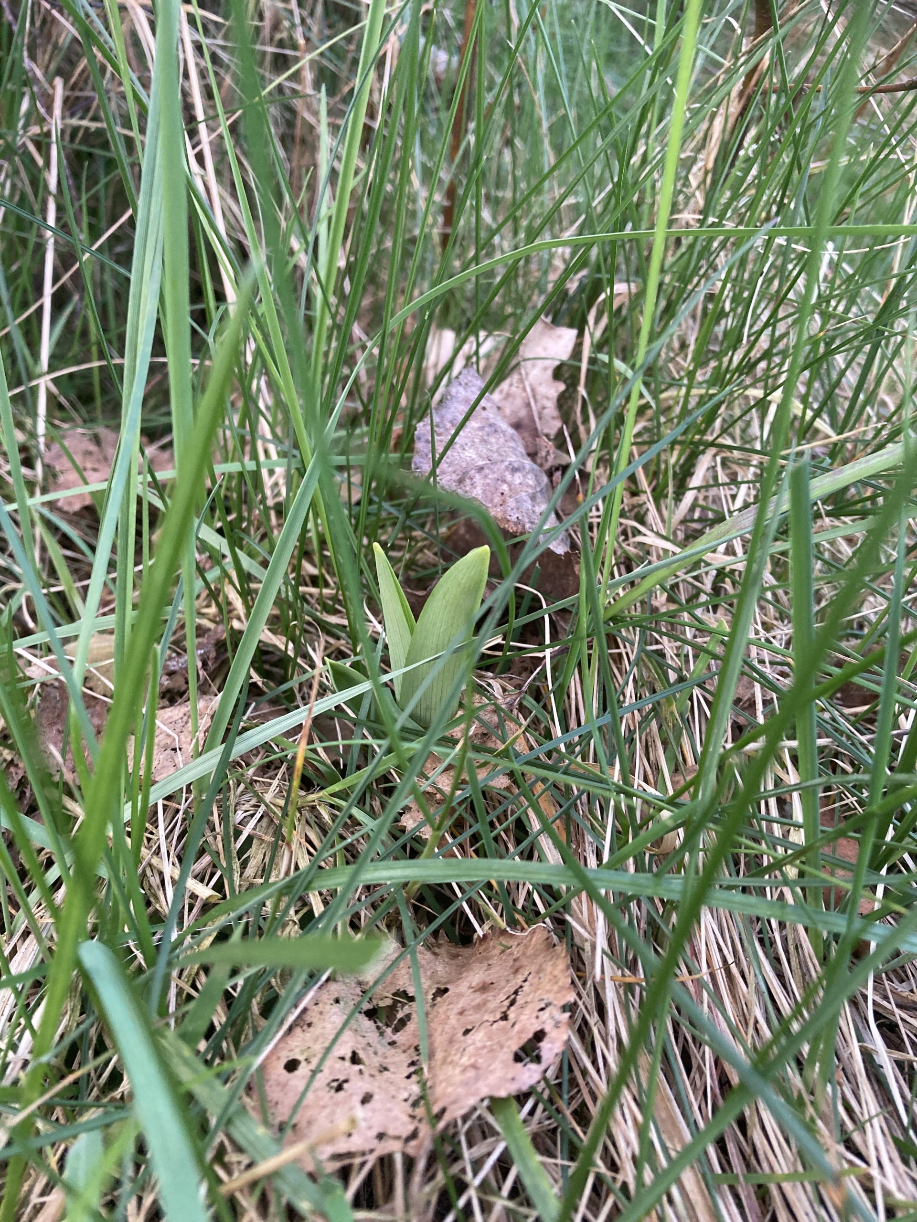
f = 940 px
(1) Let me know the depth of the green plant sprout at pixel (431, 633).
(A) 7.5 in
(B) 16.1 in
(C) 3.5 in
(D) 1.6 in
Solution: A
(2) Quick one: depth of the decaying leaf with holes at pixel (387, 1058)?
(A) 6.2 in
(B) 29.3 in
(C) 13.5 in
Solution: A
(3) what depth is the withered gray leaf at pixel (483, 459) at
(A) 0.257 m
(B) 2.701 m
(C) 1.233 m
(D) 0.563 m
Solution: A
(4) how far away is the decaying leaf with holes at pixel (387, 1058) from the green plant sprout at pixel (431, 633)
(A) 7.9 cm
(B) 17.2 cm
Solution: A
